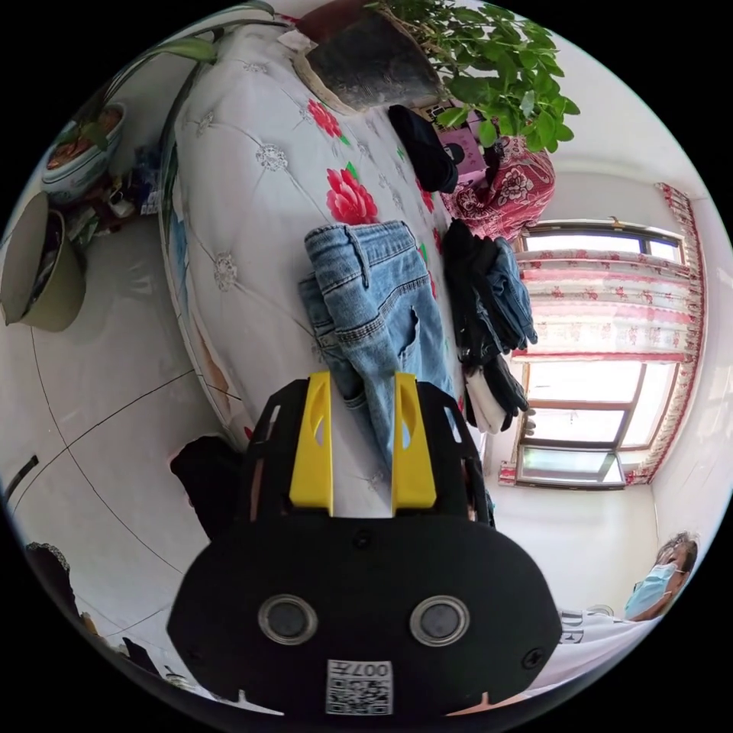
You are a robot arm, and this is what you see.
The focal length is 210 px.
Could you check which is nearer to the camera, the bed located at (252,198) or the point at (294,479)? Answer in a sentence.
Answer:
Of the bed located at (252,198) and the point at (294,479), the camera is closer to the point at (294,479).
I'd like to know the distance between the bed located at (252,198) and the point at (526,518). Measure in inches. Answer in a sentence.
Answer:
Measured in 3D, the distance from the bed located at (252,198) to the point at (526,518) is 115.3 inches.
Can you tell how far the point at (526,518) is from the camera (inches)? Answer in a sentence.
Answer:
In camera coordinates, the point at (526,518) has a depth of 64.3 inches.
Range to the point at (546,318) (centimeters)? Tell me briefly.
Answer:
The depth of the point at (546,318) is 138.6 centimeters.
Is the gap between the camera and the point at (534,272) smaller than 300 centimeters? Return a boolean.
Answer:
true
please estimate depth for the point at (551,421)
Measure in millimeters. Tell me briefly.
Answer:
The depth of the point at (551,421) is 1895 millimeters.
